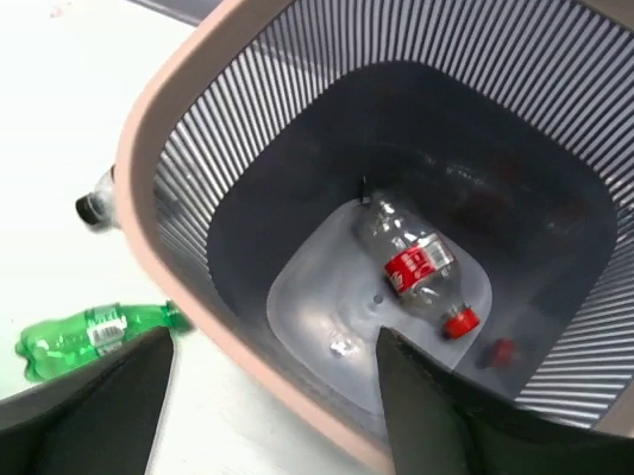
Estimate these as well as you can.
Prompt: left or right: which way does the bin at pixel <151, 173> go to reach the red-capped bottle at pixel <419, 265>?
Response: Right.

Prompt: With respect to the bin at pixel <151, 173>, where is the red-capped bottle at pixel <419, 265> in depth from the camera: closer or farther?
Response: Farther.

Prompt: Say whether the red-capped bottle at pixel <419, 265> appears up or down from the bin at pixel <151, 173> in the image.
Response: Down.

